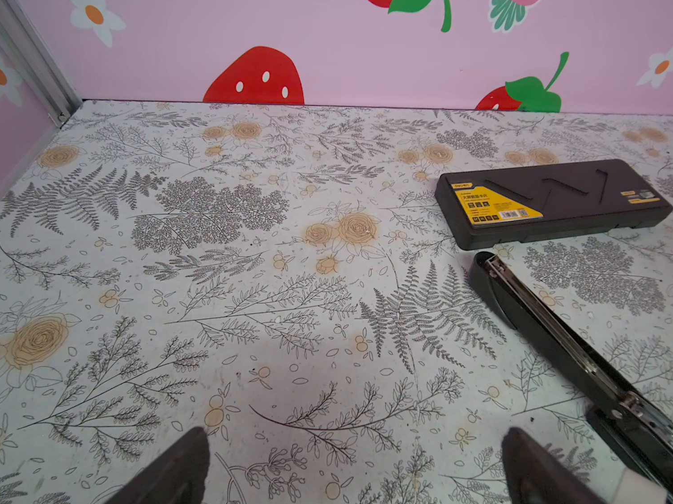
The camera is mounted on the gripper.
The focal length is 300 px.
the yellow label near (487, 207) sideways correction = 13.8 cm to the right.
fingertip plane to the yellow label near (487, 207) = 24.2 cm.
